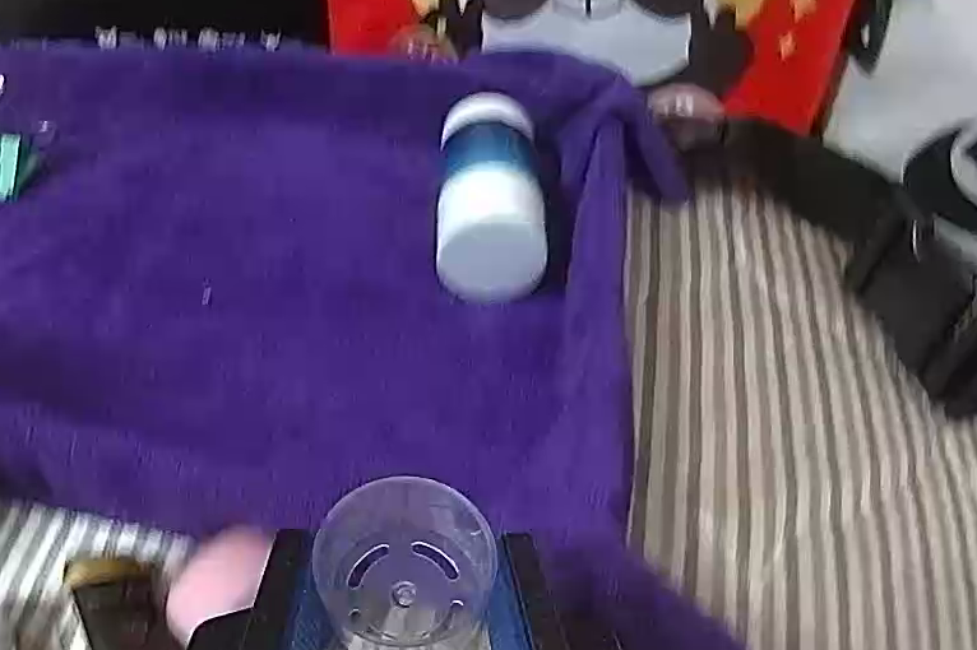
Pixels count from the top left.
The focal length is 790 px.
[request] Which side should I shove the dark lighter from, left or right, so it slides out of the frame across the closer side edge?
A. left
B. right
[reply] B.
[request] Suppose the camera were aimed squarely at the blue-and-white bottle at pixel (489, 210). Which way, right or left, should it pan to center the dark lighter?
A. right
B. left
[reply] B.
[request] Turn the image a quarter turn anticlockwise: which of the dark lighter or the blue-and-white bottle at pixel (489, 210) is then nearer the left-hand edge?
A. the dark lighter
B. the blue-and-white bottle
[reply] B.
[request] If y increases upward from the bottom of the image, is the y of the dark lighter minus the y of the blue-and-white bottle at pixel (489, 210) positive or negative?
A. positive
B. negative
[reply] B.
